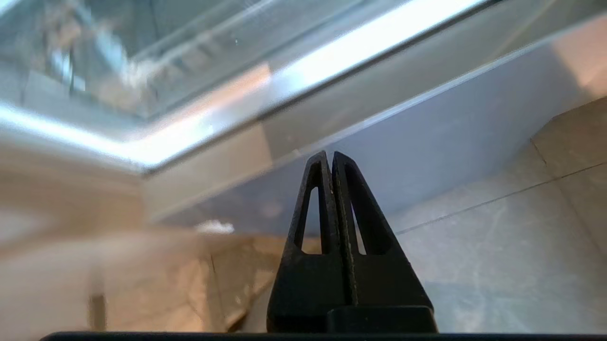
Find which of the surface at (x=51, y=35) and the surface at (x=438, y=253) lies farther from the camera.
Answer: the surface at (x=438, y=253)
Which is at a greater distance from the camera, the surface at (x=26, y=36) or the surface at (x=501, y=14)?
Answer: the surface at (x=501, y=14)
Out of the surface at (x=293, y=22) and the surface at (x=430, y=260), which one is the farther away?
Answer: the surface at (x=430, y=260)
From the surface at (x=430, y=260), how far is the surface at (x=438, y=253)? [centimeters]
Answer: 3.4 centimeters
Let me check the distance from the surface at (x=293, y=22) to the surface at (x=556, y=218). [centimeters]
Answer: 99.5 centimeters
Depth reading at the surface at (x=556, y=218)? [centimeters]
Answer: 90.5 centimeters
